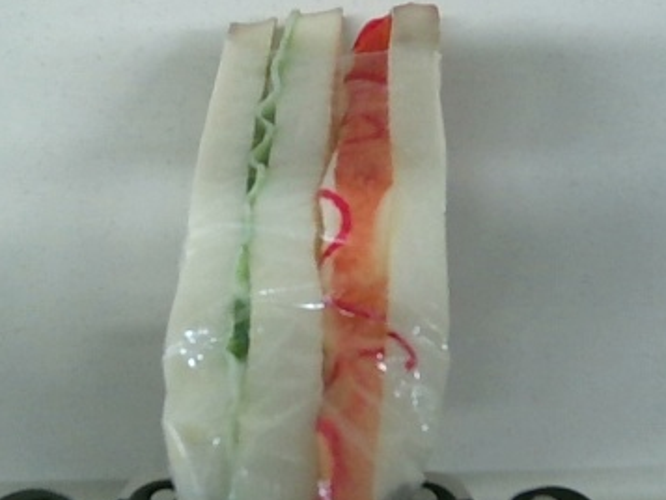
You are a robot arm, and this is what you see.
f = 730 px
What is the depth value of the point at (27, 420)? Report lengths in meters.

0.229m

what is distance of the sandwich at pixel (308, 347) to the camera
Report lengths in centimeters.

11.6cm

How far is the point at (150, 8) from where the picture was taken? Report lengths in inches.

7.1in

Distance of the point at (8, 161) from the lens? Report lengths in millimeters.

195mm

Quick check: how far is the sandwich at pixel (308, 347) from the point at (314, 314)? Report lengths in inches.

0.2in

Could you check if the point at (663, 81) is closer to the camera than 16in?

yes

